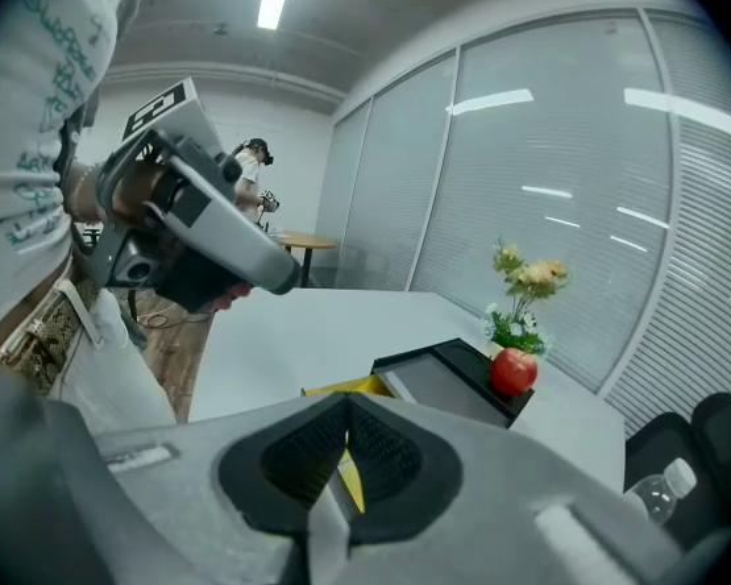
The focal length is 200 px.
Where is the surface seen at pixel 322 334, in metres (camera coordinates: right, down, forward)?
(-0.107, 0.103, 0.478)

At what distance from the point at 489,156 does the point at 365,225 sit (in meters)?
1.197

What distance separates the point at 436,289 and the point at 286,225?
2.680m

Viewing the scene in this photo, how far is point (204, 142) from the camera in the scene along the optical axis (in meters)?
0.101

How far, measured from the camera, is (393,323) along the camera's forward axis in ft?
2.071

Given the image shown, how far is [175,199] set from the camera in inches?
2.89

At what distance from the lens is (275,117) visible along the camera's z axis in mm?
2294

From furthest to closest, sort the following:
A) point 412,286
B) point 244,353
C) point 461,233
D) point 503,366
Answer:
1. point 412,286
2. point 461,233
3. point 244,353
4. point 503,366

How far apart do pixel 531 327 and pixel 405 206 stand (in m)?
1.190

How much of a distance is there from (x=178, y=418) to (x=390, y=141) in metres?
2.428

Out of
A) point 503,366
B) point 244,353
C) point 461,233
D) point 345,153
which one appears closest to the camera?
point 503,366

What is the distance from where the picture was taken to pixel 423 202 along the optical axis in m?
1.225

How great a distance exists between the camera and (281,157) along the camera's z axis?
2547 mm

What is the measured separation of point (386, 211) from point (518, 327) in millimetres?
1366

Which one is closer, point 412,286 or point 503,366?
point 503,366

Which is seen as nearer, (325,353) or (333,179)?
(325,353)

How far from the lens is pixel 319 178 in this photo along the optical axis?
2.873 meters

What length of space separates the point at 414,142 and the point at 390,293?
1182 mm

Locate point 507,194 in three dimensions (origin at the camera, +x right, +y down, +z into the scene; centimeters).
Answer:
(66.2, -44.9, 77.1)

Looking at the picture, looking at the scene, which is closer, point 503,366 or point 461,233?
point 503,366

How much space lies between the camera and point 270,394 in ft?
0.908

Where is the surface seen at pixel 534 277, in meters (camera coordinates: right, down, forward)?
(0.428, -0.038, 0.428)

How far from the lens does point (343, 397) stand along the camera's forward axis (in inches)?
3.89
